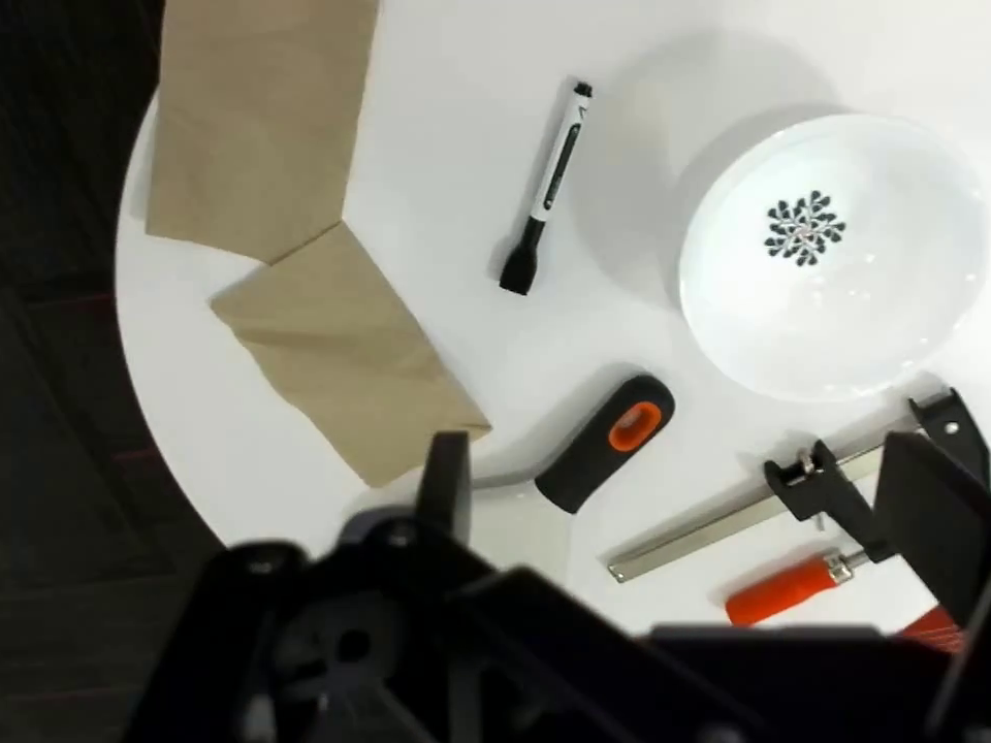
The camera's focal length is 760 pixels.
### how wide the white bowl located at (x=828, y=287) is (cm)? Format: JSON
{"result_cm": 14.3}

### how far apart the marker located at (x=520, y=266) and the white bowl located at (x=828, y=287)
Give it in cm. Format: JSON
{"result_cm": 17.4}

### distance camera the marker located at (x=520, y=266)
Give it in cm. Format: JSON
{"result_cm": 43.3}

